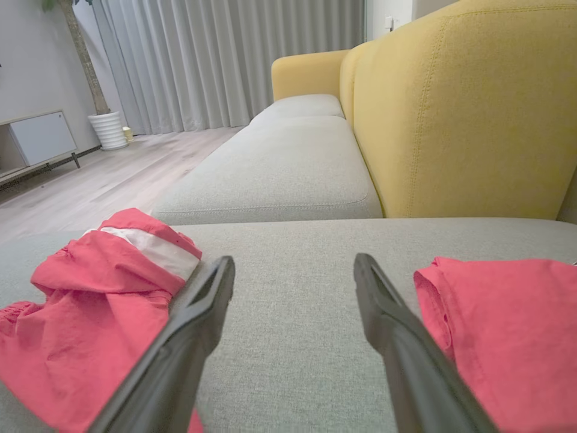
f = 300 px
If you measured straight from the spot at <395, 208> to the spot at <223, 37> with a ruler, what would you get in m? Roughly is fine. Around 3.6 m, point to point.
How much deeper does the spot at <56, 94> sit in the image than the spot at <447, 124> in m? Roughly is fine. 2.3 m more distance.
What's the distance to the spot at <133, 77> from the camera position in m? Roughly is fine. 3.7 m from the camera.
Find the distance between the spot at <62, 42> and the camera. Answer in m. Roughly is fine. Its depth is about 2.9 m.
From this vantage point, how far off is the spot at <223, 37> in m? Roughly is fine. Looks like 3.5 m.
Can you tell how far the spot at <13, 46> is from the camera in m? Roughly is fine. About 2.5 m from the camera.
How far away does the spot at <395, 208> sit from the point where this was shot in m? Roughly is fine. 0.6 m from the camera.
